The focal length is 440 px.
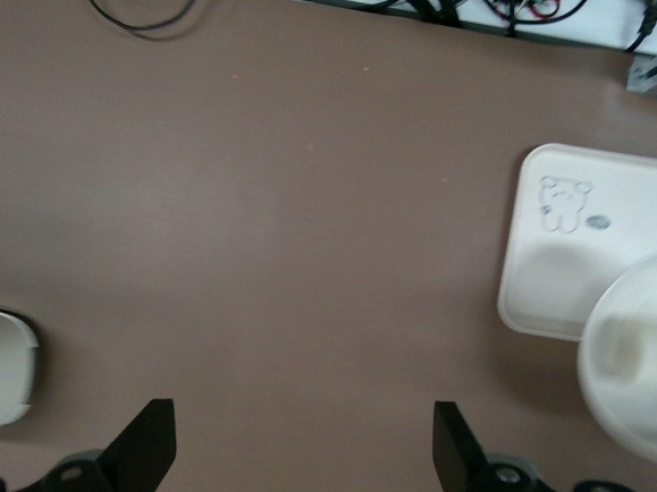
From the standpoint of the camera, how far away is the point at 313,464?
520 mm

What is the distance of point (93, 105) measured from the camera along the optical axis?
0.532m

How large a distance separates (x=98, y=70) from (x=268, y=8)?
21.7 centimetres

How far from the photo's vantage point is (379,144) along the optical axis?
52.4cm

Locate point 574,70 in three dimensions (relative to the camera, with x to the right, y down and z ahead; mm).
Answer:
(291, -207, 521)

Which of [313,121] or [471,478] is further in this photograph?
[313,121]

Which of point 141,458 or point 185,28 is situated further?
point 185,28

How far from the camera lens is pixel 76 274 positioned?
53.0 cm

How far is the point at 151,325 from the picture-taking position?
527mm

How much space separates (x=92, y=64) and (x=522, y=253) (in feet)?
1.839

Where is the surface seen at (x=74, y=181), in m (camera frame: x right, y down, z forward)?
(-0.306, -0.077, 0.531)

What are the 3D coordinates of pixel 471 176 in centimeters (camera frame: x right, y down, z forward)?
(16.9, -8.2, 52.1)

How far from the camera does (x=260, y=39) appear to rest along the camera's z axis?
1.737 feet

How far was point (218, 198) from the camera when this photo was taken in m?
0.527

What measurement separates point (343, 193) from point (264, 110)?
5.33 inches

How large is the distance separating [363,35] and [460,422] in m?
0.499

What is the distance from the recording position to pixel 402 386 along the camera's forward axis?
20.44 inches

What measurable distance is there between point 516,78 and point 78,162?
0.533 metres

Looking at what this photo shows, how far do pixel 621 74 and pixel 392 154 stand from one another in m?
0.287

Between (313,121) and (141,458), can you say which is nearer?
(141,458)

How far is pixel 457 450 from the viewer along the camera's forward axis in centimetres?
11.5
